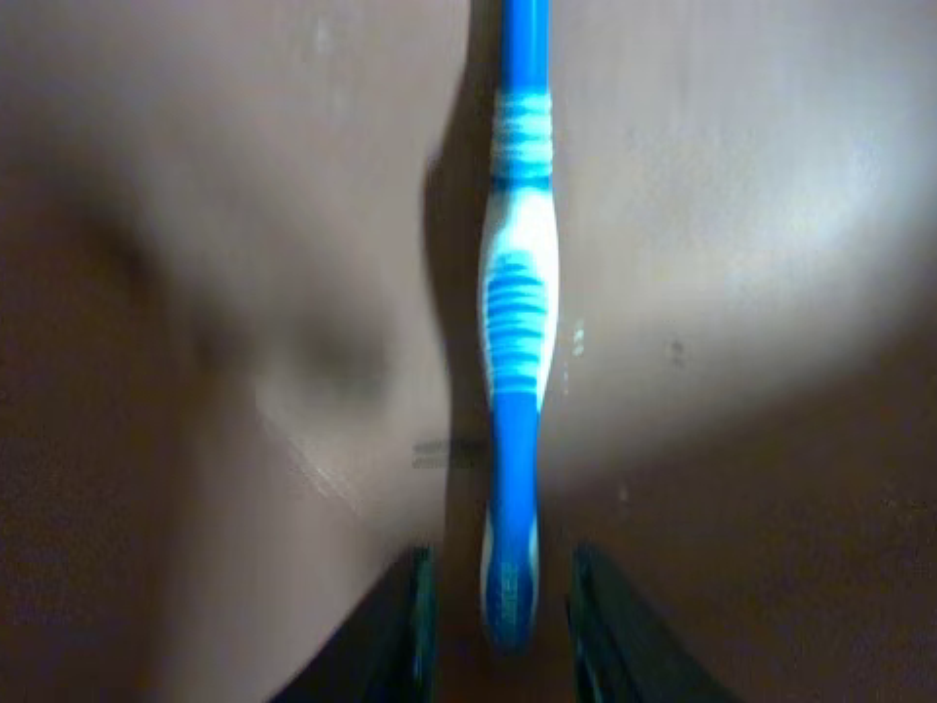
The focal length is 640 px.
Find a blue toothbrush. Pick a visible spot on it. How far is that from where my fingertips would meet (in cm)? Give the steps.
Where the fingertips would meet: at (500, 577), depth ≈ 9.5 cm
Blue toothbrush: at (520, 223), depth ≈ 9.7 cm
Ahead = object depth - fingertip depth = 9.7 - 9.5 = 0.2 cm
Right of the fingertips ≈ 0.3 cm
Down from the fingertips ≈ -5.3 cm
Distance = √(ahead² + right² + down²) = √(0.2² + 0.3² + (-5.3)²) = 5.3 cm
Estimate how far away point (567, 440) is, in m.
0.133
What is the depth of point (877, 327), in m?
0.117
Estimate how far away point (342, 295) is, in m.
0.117
